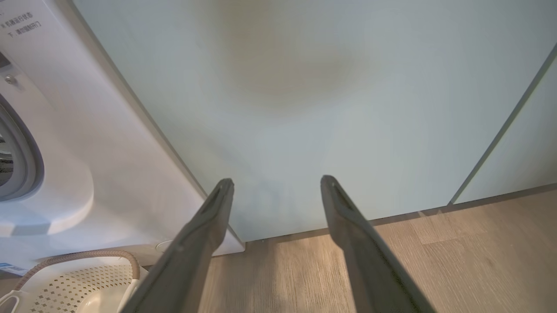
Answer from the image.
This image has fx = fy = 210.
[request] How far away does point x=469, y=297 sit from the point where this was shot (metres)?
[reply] ~0.374 m
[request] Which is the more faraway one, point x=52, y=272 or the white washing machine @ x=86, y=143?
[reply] point x=52, y=272
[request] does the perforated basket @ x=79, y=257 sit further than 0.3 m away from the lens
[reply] yes
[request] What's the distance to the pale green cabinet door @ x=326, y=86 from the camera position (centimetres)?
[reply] ~19.8 cm
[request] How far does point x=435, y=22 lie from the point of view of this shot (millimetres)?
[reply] ~167 mm
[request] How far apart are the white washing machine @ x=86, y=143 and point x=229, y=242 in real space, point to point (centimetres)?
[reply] ~30.8 cm
